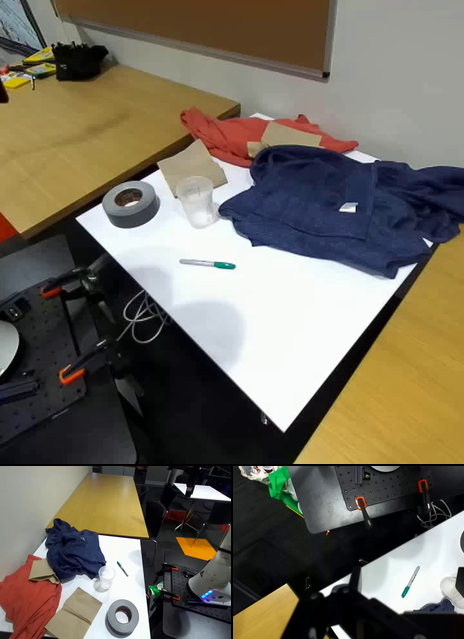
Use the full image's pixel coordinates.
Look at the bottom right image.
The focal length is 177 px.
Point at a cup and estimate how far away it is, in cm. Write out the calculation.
Pixel: (451, 589)
Opposite edges: (445, 577), (460, 608)
Size in the image = sqrt((460 - 445)**2 + (608 - 577)**2) = 34 px
Real size ~ 11.9 cm
Depth = focal length * real size / size in the image = 177 * 11.9 / 34 = 62.0 cm
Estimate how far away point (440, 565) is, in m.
0.68
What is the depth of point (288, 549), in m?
1.30
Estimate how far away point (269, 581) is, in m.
1.33
